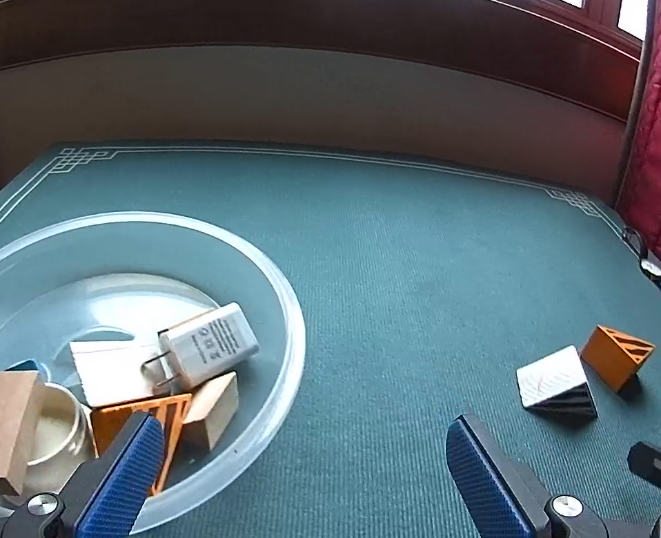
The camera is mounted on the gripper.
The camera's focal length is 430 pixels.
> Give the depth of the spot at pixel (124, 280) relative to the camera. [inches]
Depth: 10.3 inches.
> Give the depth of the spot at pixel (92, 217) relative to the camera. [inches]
Depth: 10.4 inches.
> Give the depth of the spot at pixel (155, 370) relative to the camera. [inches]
Depth: 7.4 inches.
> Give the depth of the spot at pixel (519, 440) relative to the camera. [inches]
Depth: 7.9 inches.
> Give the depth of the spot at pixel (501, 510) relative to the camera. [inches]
Depth: 2.9 inches.
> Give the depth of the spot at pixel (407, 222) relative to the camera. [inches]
Depth: 14.7 inches.
